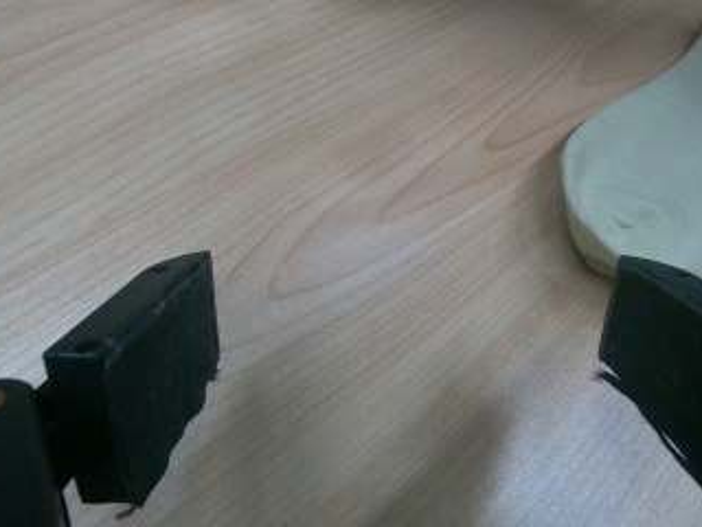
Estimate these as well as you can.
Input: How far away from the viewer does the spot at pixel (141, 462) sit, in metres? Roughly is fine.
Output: about 0.07 m
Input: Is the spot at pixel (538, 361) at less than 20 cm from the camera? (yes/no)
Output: yes
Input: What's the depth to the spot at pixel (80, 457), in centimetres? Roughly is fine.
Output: about 6 cm
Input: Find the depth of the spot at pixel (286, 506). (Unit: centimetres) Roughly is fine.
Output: about 10 cm
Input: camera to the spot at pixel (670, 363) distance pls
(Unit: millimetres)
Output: about 76 mm
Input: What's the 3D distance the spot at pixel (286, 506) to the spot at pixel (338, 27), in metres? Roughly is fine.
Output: about 0.16 m
